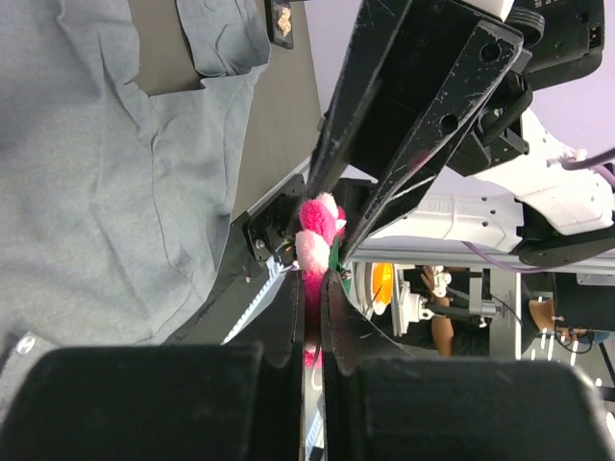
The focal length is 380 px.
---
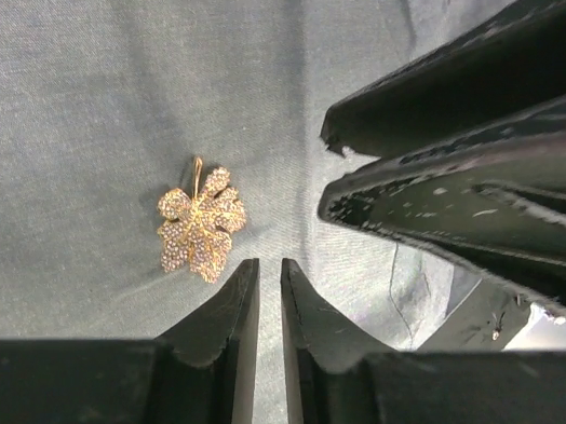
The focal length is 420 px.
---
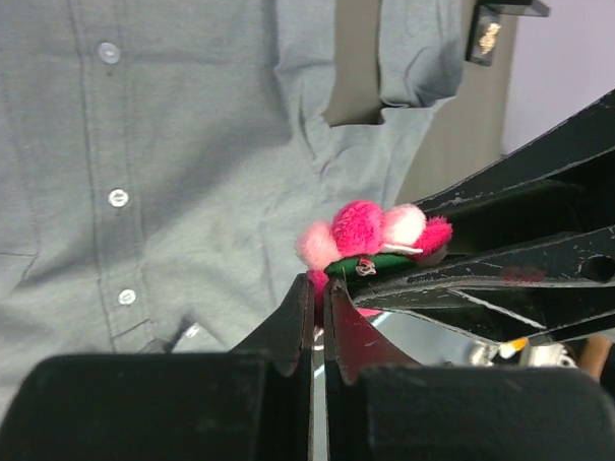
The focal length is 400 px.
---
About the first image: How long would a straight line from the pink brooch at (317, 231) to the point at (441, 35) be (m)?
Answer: 0.110 m
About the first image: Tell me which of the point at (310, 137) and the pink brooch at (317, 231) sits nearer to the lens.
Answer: the pink brooch at (317, 231)
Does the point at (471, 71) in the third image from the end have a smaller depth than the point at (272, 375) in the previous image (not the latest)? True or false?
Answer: true
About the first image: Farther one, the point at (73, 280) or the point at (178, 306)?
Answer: the point at (178, 306)
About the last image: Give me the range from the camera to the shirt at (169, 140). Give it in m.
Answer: 0.282 m
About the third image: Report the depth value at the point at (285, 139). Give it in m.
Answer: 0.322 m
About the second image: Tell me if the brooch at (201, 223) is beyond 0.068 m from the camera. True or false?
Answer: true
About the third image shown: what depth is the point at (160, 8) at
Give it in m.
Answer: 0.252 m
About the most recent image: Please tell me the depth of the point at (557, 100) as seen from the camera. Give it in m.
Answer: 0.641 m
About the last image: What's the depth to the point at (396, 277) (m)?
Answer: 0.137 m
